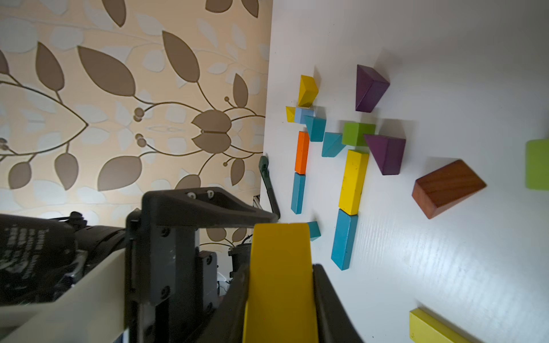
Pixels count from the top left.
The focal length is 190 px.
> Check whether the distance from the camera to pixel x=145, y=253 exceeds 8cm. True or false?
true
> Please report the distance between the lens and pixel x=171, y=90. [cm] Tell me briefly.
Roughly 65.1cm.
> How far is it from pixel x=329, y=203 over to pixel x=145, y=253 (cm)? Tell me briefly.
About 28.7cm.
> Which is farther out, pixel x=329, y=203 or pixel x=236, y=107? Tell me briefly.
Pixel x=236, y=107, by depth.
